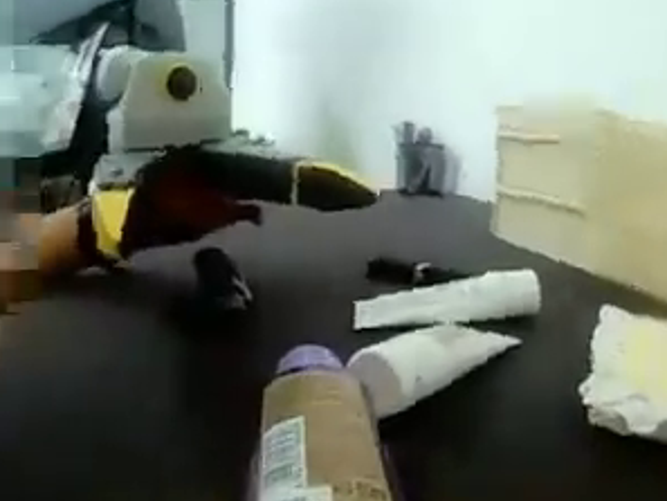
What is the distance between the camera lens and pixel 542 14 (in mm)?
629

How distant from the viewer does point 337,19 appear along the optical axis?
1282 millimetres

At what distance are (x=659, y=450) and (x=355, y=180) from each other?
0.651 feet

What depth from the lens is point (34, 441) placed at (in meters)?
0.152

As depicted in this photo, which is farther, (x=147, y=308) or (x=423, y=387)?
(x=147, y=308)

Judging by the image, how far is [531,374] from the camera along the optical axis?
204 millimetres

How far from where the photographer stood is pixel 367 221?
1.955ft

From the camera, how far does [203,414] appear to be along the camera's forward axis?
178 millimetres

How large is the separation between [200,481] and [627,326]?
0.216m

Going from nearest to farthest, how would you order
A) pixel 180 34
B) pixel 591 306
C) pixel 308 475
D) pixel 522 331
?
1. pixel 308 475
2. pixel 522 331
3. pixel 591 306
4. pixel 180 34

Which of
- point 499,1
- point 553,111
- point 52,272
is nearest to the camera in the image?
point 52,272

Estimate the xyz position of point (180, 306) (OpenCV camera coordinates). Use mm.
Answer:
(-101, 36, 303)

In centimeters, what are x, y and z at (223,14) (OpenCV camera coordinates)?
(-61.5, -134.7, 241.2)

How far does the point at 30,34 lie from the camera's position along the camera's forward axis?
0.785m

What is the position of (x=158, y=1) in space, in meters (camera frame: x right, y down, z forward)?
(-0.530, -0.778, 1.249)

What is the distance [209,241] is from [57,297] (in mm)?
194

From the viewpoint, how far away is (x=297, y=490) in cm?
8.8

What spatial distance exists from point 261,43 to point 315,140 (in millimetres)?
785

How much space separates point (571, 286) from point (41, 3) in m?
1.037

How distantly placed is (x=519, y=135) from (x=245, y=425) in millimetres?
398

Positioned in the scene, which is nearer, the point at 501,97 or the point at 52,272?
the point at 52,272

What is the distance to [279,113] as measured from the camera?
183.8 cm

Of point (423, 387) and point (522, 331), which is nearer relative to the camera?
point (423, 387)
